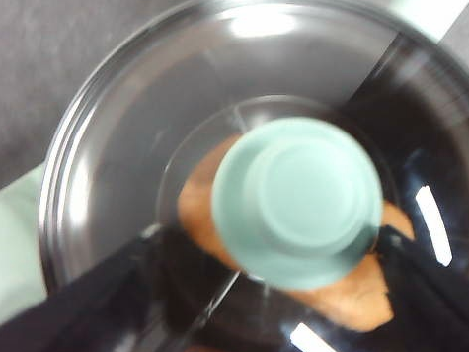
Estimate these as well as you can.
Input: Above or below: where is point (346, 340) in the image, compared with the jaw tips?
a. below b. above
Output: a.
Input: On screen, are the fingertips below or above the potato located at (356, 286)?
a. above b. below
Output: a.
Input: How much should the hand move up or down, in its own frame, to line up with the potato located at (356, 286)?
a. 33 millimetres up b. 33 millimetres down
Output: b.
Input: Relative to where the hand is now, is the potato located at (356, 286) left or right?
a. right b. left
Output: a.
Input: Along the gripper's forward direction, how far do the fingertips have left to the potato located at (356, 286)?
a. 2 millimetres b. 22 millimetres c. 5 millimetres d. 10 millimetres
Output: b.
